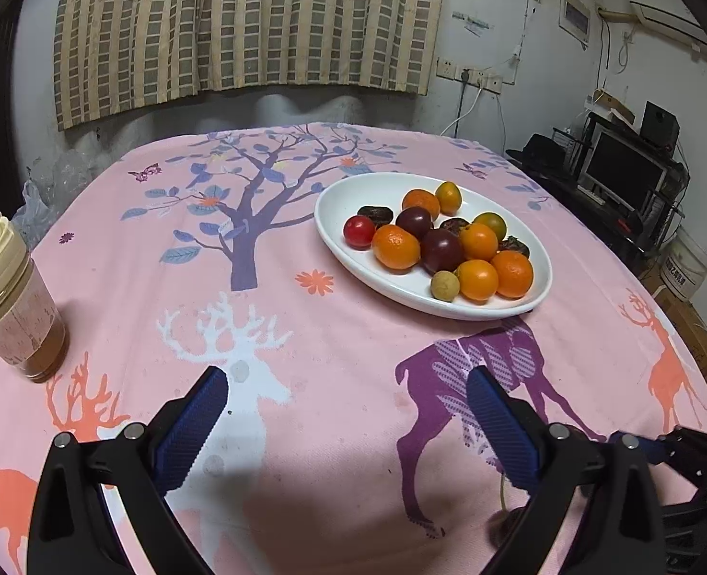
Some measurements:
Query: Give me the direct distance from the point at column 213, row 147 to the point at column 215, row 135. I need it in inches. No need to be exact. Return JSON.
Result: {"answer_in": 4}
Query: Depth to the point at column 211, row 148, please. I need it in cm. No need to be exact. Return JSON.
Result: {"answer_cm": 47}
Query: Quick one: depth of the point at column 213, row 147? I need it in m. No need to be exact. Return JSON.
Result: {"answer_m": 0.47}
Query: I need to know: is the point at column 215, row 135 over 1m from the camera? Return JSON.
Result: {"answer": false}
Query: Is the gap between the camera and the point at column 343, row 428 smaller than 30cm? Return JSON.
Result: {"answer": true}
